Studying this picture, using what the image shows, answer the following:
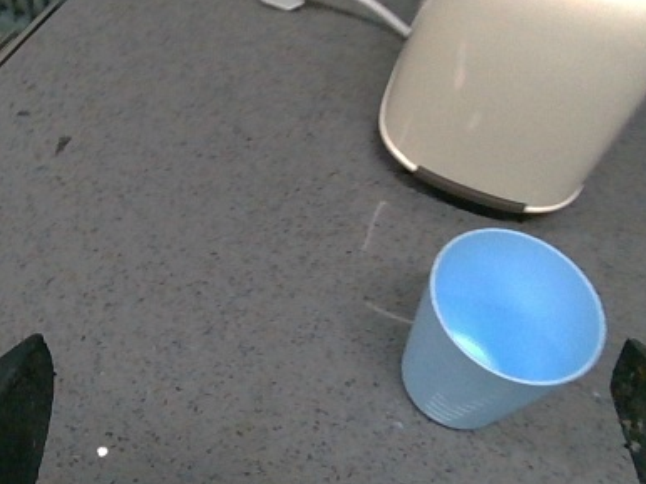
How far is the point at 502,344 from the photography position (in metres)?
0.356

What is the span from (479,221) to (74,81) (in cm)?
28.8

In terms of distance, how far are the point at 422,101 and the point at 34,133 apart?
24.2cm

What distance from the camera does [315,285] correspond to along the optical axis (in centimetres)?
38.1

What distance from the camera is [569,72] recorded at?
34.5 cm

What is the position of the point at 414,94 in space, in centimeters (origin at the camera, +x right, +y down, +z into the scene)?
(5.2, -8.5, 39.3)

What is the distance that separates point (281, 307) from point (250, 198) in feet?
0.257

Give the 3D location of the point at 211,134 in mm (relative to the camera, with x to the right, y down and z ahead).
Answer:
(-74, -71, 437)

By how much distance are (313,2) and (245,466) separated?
38.4 centimetres

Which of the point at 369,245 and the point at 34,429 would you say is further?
the point at 369,245

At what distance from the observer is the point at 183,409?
323 mm

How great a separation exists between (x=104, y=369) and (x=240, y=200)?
134 millimetres

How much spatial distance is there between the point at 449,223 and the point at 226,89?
0.179 m

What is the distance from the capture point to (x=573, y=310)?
311 millimetres

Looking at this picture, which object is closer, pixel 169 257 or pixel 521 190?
pixel 169 257

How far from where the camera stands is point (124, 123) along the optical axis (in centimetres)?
43.0

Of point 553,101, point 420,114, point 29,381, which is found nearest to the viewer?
point 29,381

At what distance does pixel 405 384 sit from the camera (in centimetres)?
34.6

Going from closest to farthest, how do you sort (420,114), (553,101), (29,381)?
(29,381)
(553,101)
(420,114)

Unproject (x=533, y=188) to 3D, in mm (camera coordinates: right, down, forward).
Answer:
(124, -32, 407)

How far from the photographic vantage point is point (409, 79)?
1.295 ft

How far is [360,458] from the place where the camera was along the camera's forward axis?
0.326m

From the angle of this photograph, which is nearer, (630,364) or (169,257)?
(630,364)
